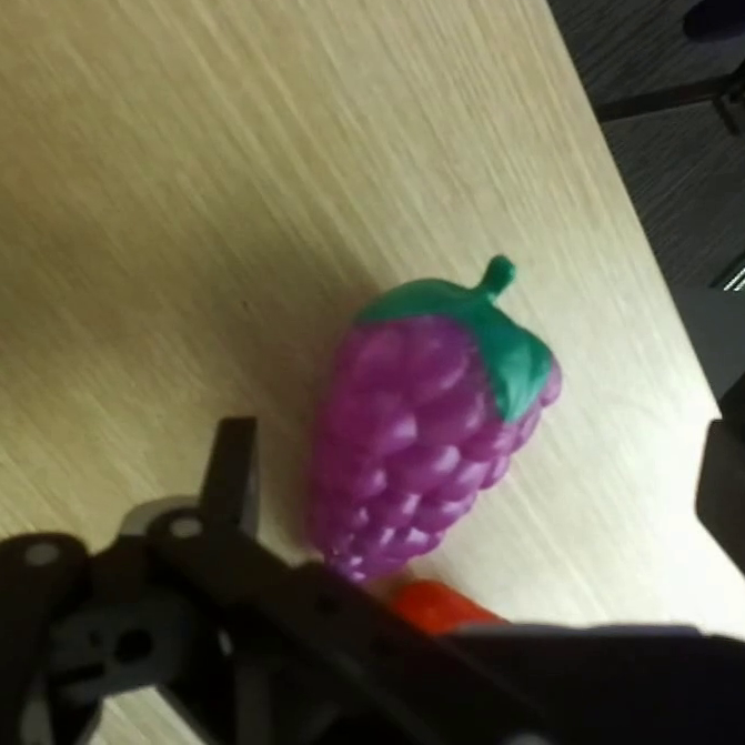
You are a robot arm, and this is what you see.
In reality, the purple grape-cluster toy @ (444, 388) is 7 centimeters wide.
